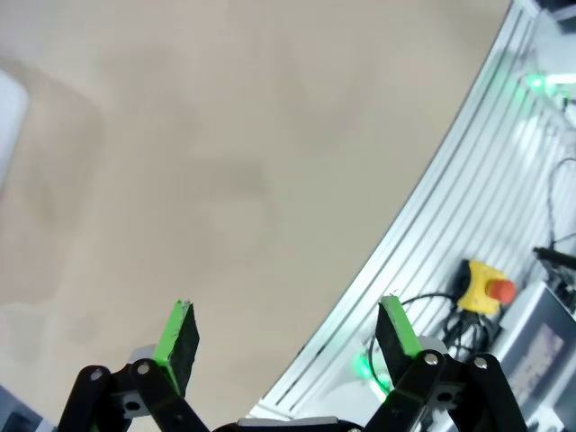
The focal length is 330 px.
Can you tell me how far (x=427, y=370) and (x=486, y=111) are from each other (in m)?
0.556

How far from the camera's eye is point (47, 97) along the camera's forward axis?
0.253 metres

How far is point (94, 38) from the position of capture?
25.1 centimetres

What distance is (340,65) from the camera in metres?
0.293

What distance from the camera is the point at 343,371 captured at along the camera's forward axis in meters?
0.516

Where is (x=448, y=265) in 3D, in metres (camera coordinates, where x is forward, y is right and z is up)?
(0.514, 0.281, -0.076)

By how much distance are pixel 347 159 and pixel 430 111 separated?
112 mm

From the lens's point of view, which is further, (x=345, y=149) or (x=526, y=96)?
(x=526, y=96)

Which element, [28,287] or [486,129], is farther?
[486,129]

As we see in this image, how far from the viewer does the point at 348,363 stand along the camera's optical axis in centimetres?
51.5

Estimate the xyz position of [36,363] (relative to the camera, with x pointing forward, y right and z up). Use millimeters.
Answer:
(297, -318, -179)

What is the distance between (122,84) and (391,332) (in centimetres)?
30.3

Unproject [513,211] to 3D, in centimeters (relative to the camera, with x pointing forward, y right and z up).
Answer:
(52.0, 43.5, 2.1)

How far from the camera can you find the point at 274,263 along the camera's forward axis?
1.038ft

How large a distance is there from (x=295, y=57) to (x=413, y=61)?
129 mm

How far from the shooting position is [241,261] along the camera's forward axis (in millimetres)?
312

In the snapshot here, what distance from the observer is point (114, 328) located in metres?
0.305

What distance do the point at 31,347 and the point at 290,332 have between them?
325 mm

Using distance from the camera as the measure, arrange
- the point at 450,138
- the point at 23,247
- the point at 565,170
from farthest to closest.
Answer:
1. the point at 565,170
2. the point at 450,138
3. the point at 23,247

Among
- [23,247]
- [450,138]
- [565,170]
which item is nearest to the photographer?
[23,247]

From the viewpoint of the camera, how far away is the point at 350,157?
1.017 feet

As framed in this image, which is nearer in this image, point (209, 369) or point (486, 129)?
point (209, 369)

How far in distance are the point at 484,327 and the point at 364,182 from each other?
1.447 ft
